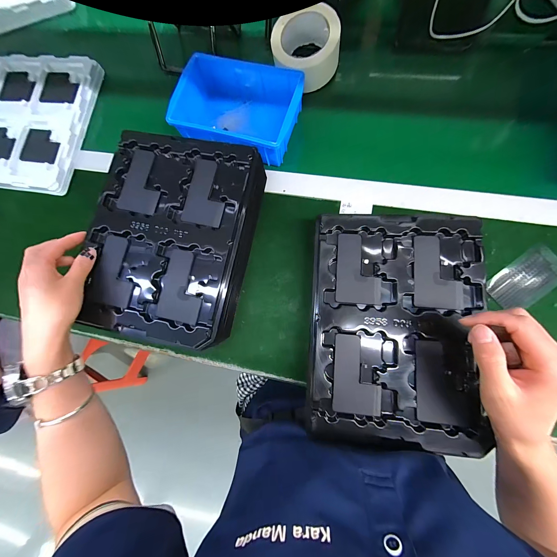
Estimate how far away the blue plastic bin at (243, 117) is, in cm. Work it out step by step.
Opposite edges: (177, 82), (296, 122)
Actual size ≈ 21.5 cm
Size in pixels = √((296 - 177)² + (122 - 82)²) = 126 px
Focal length ≈ 240 px
Distance from the camera = focal length × actual size / size in pixels = 240 × 21.5 / 126 = 41.0 cm
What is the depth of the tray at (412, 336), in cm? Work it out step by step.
Opposite edges: (396, 215), (396, 447)
Actual size ≈ 29.6 cm
Size in pixels = 447 - 215 = 232 px
Distance from the camera = focal length × actual size / size in pixels = 240 × 29.6 / 232 = 30.6 cm
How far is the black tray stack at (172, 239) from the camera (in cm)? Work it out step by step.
Opposite edges: (192, 138), (146, 338)
Actual size ≈ 31.1 cm
Size in pixels = √((192 - 146)² + (338 - 138)²) = 205 px
Distance from the camera = focal length × actual size / size in pixels = 240 × 31.1 / 205 = 36.4 cm
